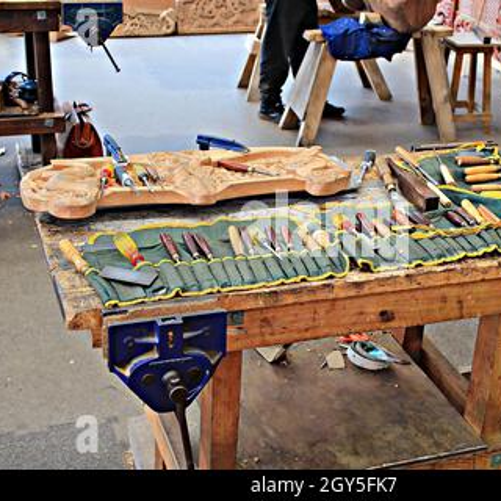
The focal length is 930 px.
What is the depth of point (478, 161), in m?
2.701
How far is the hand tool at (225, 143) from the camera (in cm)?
278.1
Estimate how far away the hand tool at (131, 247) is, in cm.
213.0
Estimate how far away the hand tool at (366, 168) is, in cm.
266.0
